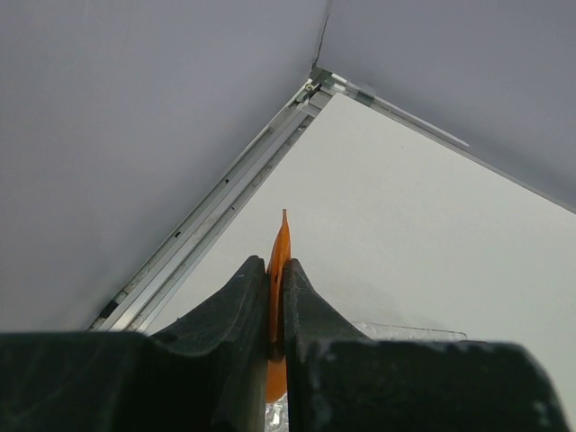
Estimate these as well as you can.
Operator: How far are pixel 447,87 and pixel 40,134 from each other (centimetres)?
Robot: roughly 40.0 cm
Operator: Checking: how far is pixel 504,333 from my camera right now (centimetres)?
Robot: That's 34.7 cm.
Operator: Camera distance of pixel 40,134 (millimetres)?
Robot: Approximately 197 mm.
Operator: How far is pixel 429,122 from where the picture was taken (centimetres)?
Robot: The camera is 48.1 cm from pixel 429,122.
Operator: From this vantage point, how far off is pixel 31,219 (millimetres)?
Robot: 222 mm.
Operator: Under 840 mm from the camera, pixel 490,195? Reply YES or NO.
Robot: YES
